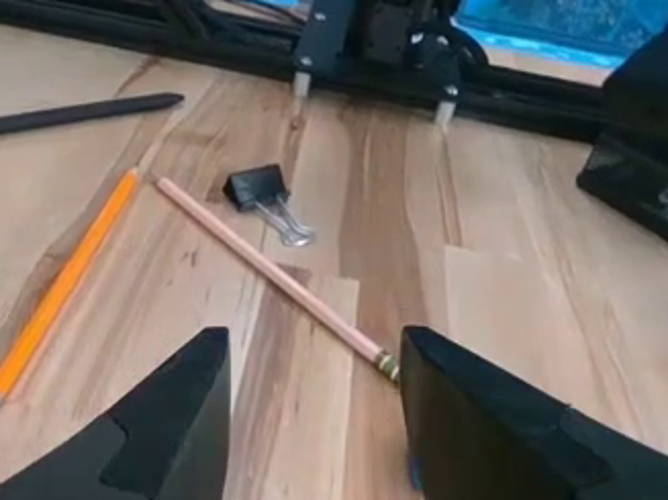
Is the wooden pencil seen at [274, 274] left or right of the gripper, and by how much (millimeters)?
6 mm to the left
Is the orange pencil seen at [48, 311] left or right of the gripper, and by how much?
1) 99 mm to the right
2) 99 mm to the left
2)
Is the binder clip seen at [260, 192] left or right of the gripper, and by how much (millimeters)?
13 mm to the left
Is the black pen seen at [70, 113] left or right of the gripper, and by how much?
1) 128 mm to the right
2) 128 mm to the left
2)
How far ahead of the fingertips is the black pen seen at [70, 113], measured along the gripper's pointing direction?
1) 307 mm
2) 144 mm
3) 68 mm
1)
